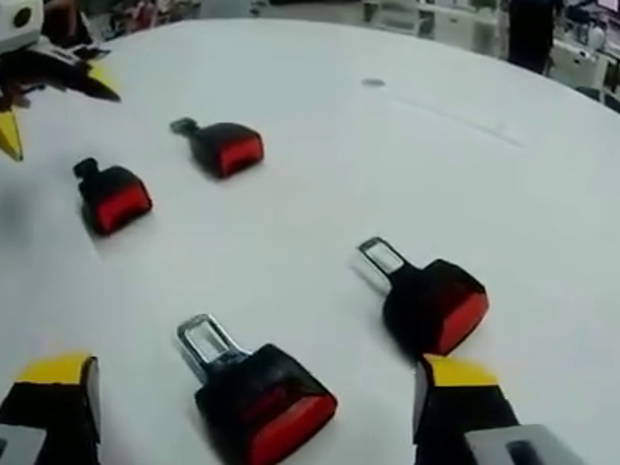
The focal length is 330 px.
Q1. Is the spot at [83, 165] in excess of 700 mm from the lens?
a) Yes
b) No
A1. b

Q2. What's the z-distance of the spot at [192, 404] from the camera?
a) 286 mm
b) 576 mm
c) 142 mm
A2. c

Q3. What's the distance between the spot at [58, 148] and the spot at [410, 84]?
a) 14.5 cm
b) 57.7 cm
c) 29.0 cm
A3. b

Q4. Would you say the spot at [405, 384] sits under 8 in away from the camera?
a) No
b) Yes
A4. b

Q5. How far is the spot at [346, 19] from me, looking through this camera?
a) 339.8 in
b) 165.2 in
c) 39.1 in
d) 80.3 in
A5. b

